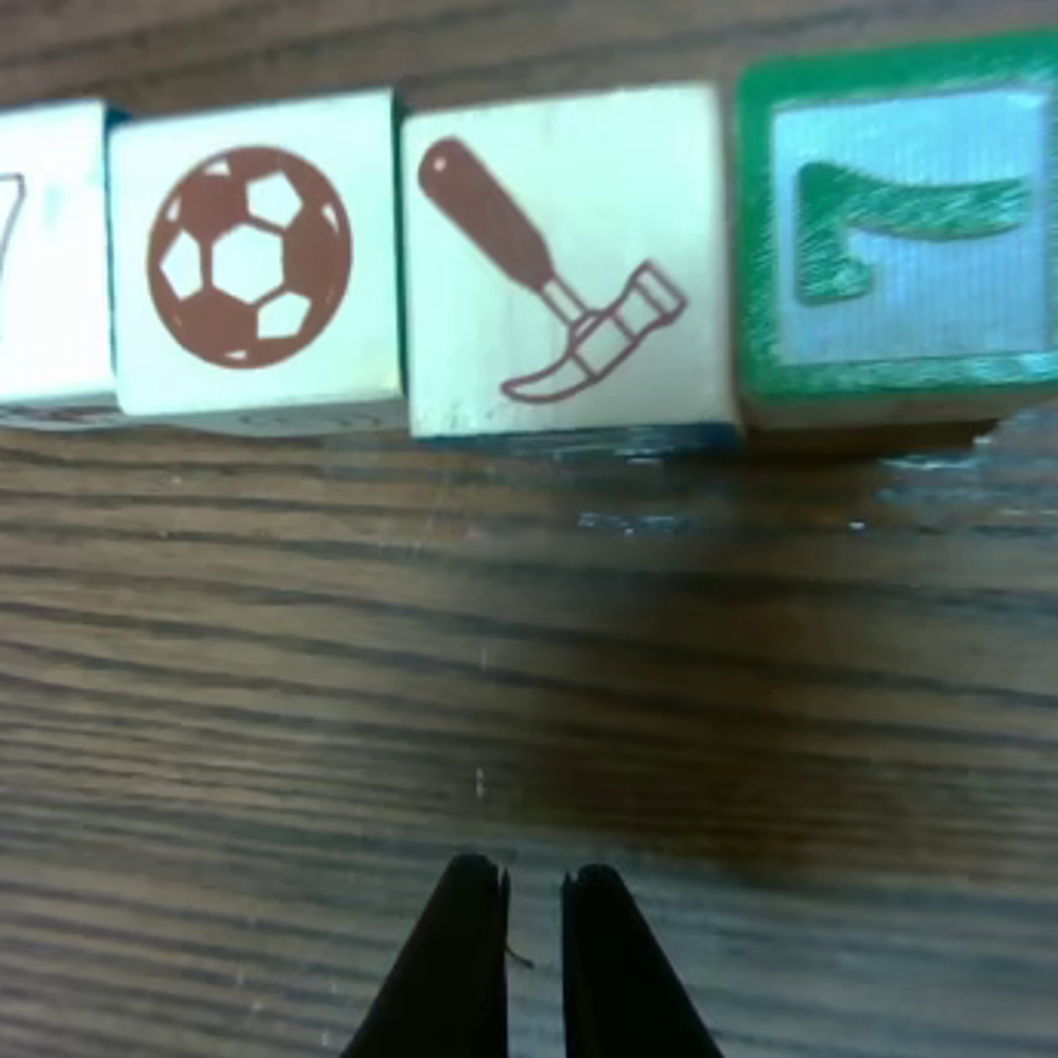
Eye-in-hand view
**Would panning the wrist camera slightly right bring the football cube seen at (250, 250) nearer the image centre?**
No

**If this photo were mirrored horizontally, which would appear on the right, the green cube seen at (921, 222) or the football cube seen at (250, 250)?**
The football cube

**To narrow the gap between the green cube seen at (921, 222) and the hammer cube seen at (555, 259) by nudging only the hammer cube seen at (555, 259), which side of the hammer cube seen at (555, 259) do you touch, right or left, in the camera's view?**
Left

